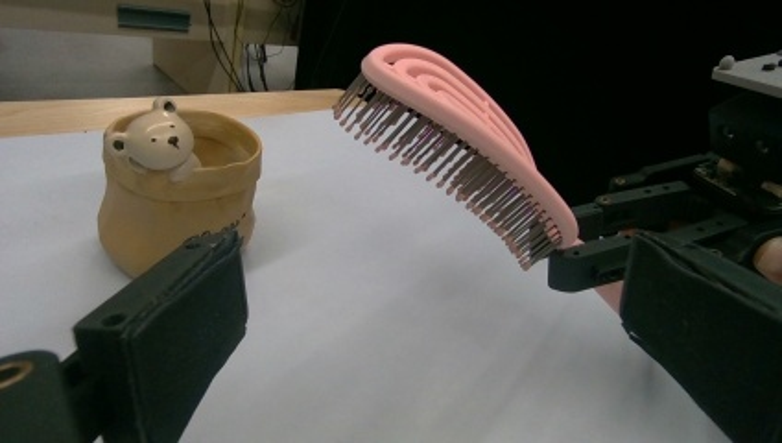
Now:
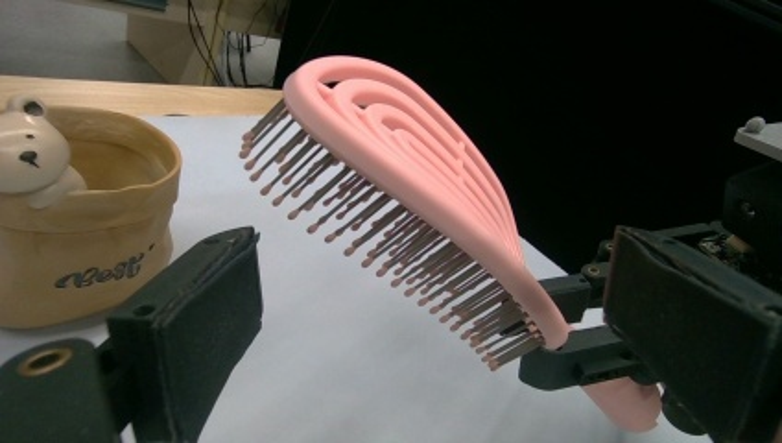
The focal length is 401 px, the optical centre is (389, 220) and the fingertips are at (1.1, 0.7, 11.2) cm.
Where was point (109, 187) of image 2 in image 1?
[218, 164]
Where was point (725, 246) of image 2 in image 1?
[716, 169]
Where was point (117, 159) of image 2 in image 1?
[206, 150]
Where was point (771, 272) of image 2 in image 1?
[753, 183]
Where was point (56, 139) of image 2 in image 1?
[185, 128]
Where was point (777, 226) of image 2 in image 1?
[750, 143]
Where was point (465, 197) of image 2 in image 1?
[497, 135]
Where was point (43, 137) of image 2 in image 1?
[178, 127]
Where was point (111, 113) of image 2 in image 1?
[202, 112]
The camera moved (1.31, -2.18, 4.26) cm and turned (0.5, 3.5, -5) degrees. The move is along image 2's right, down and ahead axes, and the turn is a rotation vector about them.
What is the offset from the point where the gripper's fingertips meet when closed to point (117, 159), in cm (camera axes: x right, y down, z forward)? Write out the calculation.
Same point in image 1: (206, 150)
Lens distortion: small
With the camera's turn undone = (206, 150) rotated by (-0.5, -3.5, 5) degrees = (183, 134)
Shift in x = 183 - 117 = 66 px
Pixels from centre = 183 - 389 = -206 px
Depth = (focal length * move right - pixels from centre * move ahead) / shift = (401 * 1.31 - (-206) * 4.26) / 66 = (525.31 - (-877.56)) / 66 = 1402.87 / 66 = 21.3 cm
Right of the camera ~ -14.7 cm
Down from the camera ~ -3.3 cm
From the fingertips = (right, down, depth) - fingertips = (-14.7, -3.3, 21.3) - (1.1, 0.7, 11.2) = (-15.8, -4.0, 10.1) cm
Is that point where the fingertips would close? no
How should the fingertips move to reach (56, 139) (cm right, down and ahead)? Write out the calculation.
Same point in image 1: (185, 128)
Lens distortion: small
With the camera's turn undone = (185, 128) rotated by (-0.5, -3.5, 5) degrees = (163, 110)
Shift in x = 163 - 56 = 107 px
Pixels from centre = 163 - 389 = -226 px
Depth = (focal length * move right - pixels from centre * move ahead) / shift = (401 * 1.31 - (-226) * 4.26) / 107 = (525.31 - (-962.76)) / 107 = 1488.07 / 107 = 13.9 cm
Right of the camera ~ -11.7 cm
Down from the camera ~ -2.9 cm
From the fingertips = (right, down, depth) - fingertips = (-11.7, -2.9, 13.9) - (1.1, 0.7, 11.2) = (-12.8, -3.6, 2.7) cm
Is that point where the fingertips would close? no
